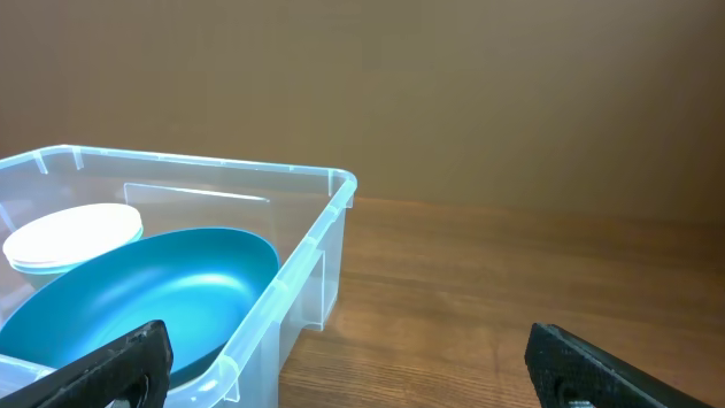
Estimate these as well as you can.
Which is further into the scene, point (356, 216) or point (421, 331)? point (356, 216)
depth of point (122, 294)
Use inches. Leave out the unit. 14
How far is point (686, 192) from me, looking through this camera, in inches? Leave out the unit. 22
Measure point (645, 137) to point (122, 294), straight line. Use inches. Leave out the unit. 27
